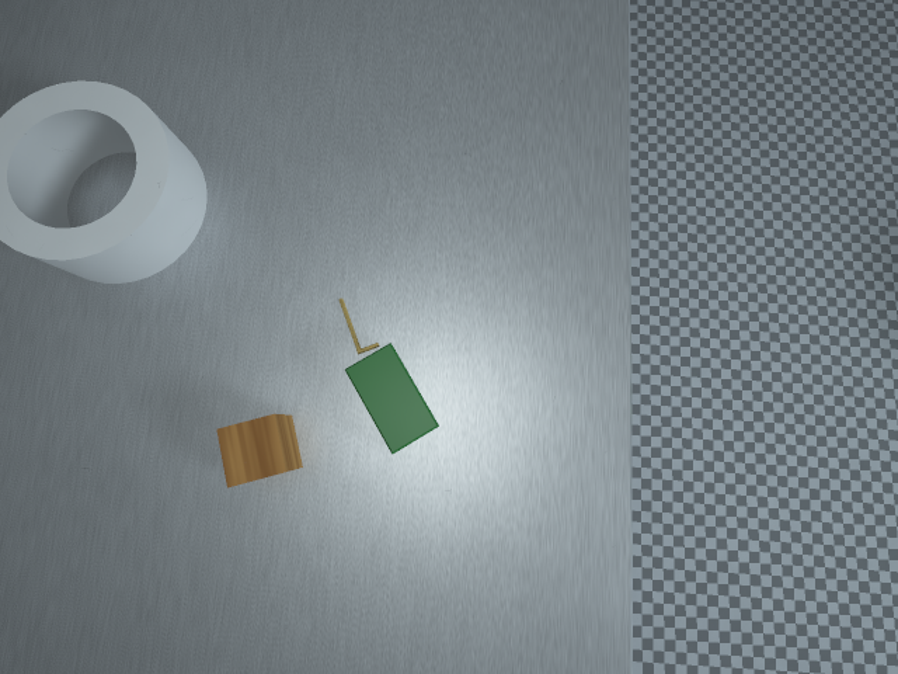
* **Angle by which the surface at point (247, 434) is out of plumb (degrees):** 90
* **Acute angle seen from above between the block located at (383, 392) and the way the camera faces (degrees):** 32
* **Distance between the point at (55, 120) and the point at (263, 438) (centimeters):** 23.5
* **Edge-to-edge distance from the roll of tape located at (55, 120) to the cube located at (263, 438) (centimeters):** 12.0
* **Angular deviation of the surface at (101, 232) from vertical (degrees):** 90
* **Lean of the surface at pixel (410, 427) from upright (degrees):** 90
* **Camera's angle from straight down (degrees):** 10
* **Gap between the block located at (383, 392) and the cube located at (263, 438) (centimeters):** 4.6
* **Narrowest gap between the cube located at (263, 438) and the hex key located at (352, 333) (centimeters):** 5.6
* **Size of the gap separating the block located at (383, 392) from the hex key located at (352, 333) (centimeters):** 0.6
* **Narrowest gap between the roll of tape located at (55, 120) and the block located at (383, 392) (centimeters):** 14.2
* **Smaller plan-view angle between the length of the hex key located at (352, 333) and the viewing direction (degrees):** 22
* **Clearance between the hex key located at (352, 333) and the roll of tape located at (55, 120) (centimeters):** 10.8
